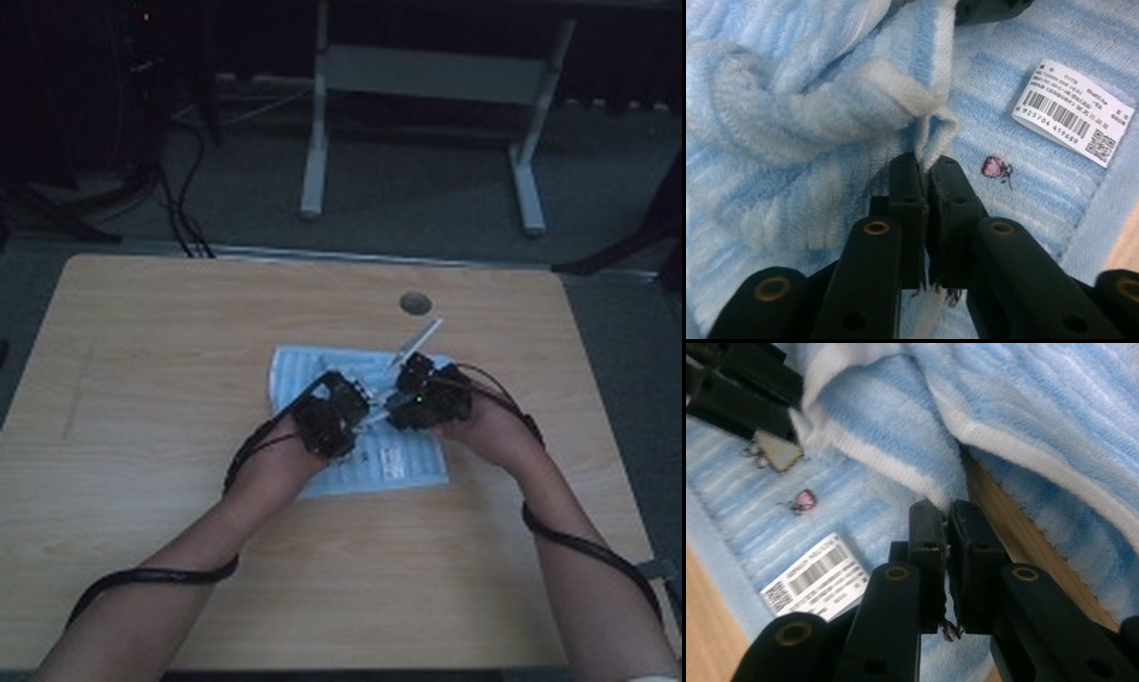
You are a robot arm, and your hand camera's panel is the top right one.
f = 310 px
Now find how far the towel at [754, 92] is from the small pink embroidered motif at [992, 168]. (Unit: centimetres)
Just about 8.8 centimetres.
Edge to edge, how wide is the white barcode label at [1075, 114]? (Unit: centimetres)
My estimate is 2.7 centimetres.
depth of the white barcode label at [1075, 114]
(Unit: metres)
Somewhere near 0.110 metres.
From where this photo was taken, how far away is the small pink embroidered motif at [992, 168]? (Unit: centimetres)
Maybe 11.9 centimetres.
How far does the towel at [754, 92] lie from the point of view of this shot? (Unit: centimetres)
The depth is 9.3 centimetres.
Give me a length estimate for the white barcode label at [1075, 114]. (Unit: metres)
About 0.042 metres.
